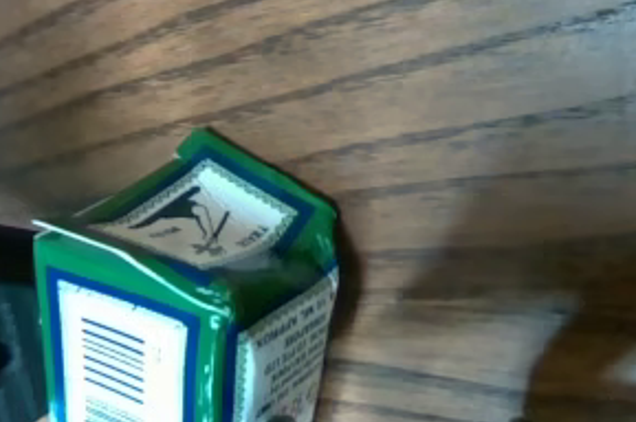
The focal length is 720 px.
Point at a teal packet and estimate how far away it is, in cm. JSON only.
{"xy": [185, 271], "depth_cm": 8.3}
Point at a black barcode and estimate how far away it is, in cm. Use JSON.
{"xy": [111, 343], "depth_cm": 8.6}
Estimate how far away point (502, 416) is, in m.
0.101
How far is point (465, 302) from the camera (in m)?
0.097
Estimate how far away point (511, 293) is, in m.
0.093
